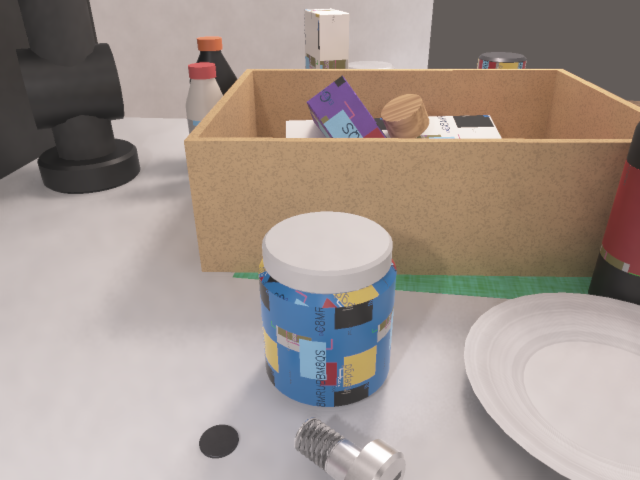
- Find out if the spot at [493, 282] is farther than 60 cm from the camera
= No
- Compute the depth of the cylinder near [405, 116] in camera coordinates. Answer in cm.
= 50.9
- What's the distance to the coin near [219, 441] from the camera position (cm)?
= 29.3
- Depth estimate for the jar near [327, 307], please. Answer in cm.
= 27.5
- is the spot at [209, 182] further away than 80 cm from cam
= No
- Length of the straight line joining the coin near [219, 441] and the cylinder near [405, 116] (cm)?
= 35.1
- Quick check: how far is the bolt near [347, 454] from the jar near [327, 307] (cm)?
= 7.4
